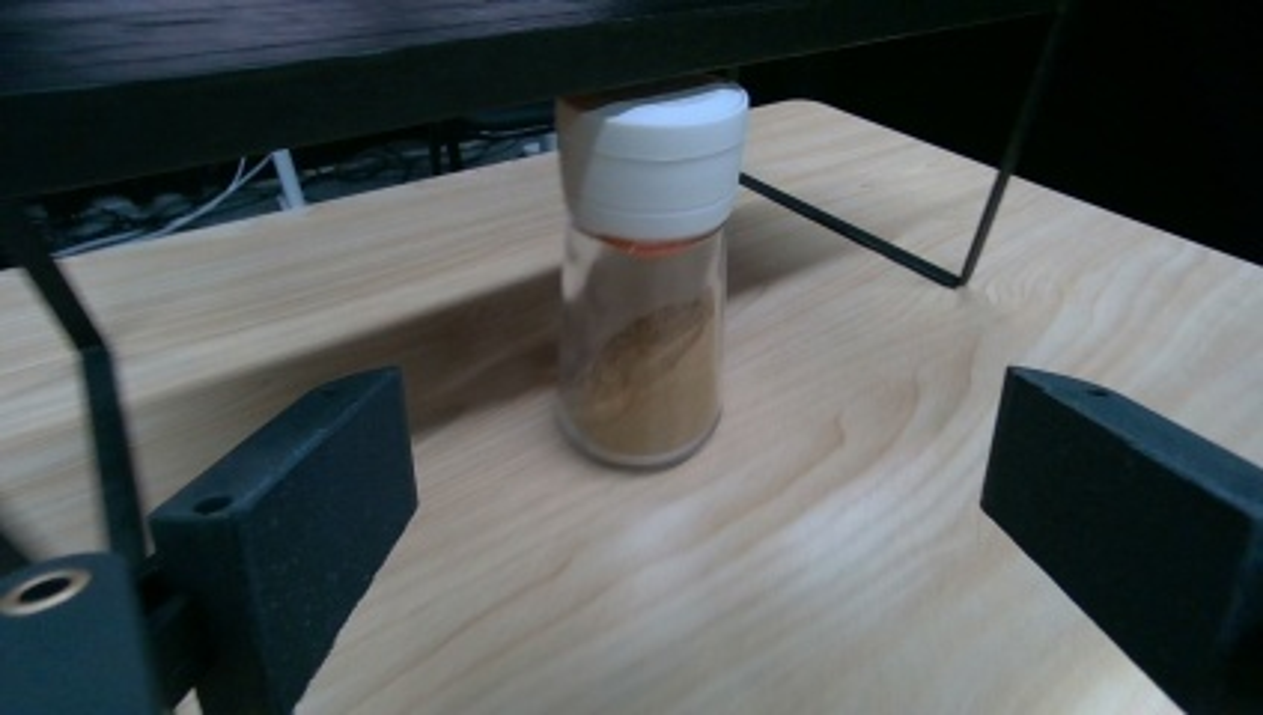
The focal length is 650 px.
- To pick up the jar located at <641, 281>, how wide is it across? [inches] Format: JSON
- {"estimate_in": 2.6}
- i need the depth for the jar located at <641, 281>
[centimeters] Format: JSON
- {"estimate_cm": 24.1}
